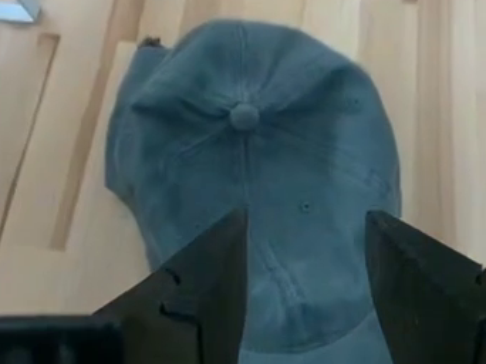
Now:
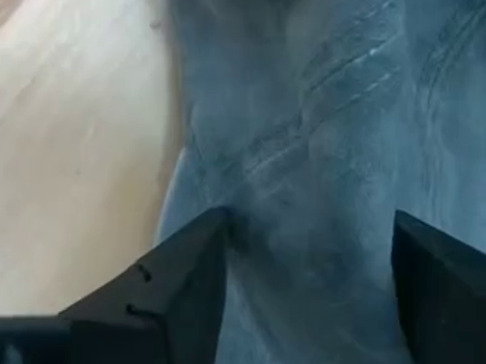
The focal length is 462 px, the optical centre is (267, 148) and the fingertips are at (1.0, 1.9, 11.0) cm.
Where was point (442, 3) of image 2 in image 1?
[220, 151]
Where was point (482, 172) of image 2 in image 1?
[286, 209]
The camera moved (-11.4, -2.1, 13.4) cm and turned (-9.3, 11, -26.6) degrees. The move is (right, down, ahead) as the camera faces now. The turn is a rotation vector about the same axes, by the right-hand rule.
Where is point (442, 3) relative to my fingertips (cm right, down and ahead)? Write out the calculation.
In image 1: (220, 151)
Lens distortion: small
Corrected for the turn = (220, 151) rotated by (9.3, -11, 26.6) degrees = (151, 33)
Shift in x = 151 - 442 = -291 px
Pixels from centre = 151 - 267 = -116 px
Depth = (focal length * move right - pixels from centre * move ahead) / shift = (462 * (-11.4) - (-116) * 13.4) / (-291) = (-5266.8 - (-1554.4)) / (-291) = -3712.4 / (-291) = 12.8 cm
Right of the camera = (x - centre x) * depth / focal length = (442 - 267) * 12.8 / 462 = 4.8 cm
Down from the camera = (y - centre y) * depth / focal length = (3 - 148) * 12.8 / 462 = -4.0 cm
Offset = (right, down, depth) - fingertips = (4.8, -4.0, 12.8) - (1.0, 1.9, 11.0) = (3.8, -5.9, 1.8) cm
Between the fingers? no
